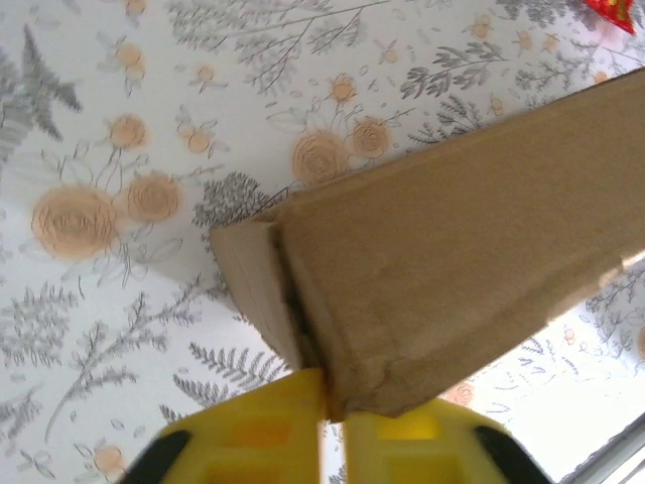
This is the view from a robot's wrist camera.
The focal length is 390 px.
Which image half, right or left, should the arm drop a lid in so it shares a side with the red packet at (x=619, y=15)? Format: JSON
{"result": "right"}
Scanning the image from left to right, would you reach the red packet at (x=619, y=15) after or before the gripper? Format: JSON
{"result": "after"}
